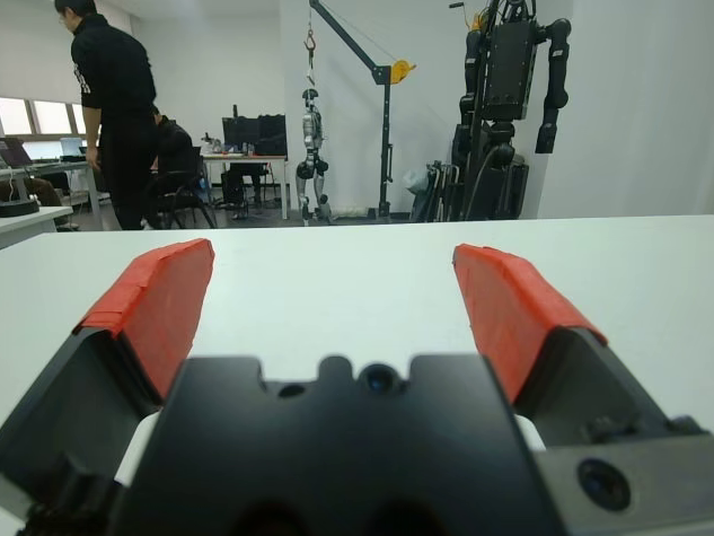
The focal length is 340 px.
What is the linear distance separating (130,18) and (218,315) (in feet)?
18.157

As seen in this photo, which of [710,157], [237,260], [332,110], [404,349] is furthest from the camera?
[332,110]

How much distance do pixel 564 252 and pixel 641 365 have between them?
320mm

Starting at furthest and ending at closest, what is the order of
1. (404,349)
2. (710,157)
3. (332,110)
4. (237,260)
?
(332,110) → (710,157) → (237,260) → (404,349)

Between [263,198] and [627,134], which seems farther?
[263,198]

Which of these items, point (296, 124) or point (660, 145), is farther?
point (296, 124)

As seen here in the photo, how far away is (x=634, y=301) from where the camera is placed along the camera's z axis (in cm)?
37.6

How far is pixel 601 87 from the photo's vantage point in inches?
92.21

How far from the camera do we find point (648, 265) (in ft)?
1.612

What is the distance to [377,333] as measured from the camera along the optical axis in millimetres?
309

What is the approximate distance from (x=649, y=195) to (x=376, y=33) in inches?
105.46

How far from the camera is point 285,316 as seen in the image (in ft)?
1.114

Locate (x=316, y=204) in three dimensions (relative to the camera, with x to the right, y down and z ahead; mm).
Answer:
(-442, -682, 3685)

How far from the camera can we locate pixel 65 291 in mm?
398

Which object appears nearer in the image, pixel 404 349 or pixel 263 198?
pixel 404 349

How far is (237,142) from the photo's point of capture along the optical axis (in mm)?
3946

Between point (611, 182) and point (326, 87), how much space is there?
257.2 centimetres

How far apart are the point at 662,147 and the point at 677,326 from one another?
272.4cm

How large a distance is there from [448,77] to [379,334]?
3.758 meters

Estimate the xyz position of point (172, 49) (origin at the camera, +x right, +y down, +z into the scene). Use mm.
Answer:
(-2314, -2739, 4186)

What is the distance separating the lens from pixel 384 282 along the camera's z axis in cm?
43.0

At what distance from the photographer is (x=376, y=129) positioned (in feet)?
11.553

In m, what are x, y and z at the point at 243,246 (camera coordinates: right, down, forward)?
(-0.203, -0.038, 0.595)
